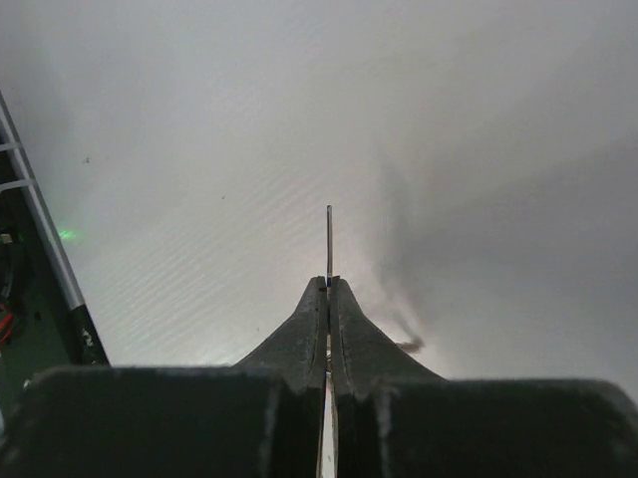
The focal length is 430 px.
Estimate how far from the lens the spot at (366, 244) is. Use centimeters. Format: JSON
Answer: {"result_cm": 17.4}
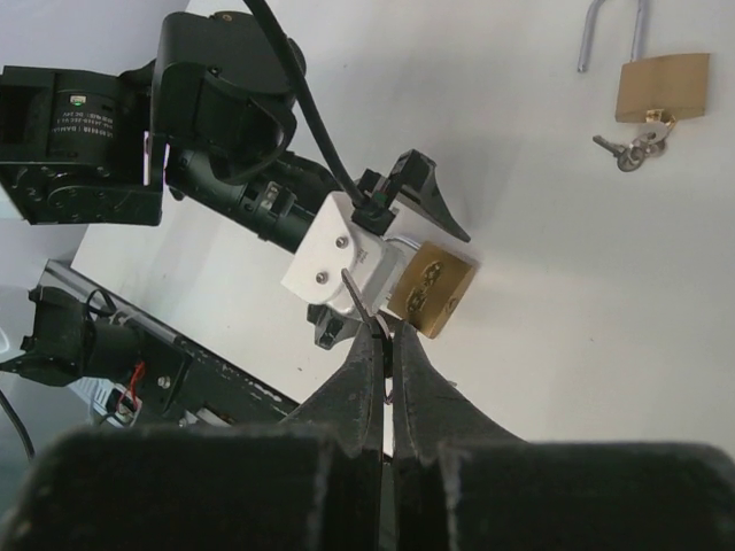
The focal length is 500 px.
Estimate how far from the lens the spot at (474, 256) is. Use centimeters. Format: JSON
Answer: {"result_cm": 40.1}
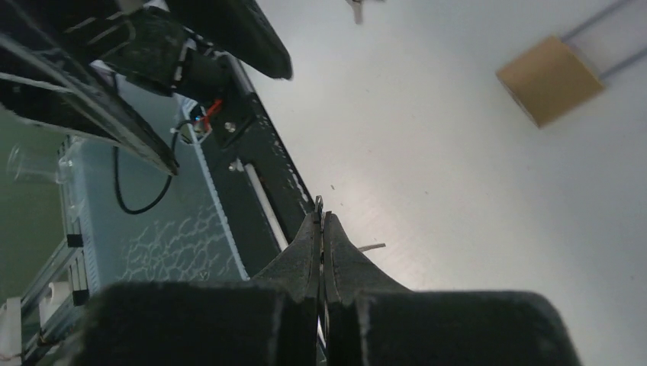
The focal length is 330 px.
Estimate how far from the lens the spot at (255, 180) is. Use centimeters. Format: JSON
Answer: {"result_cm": 40.9}
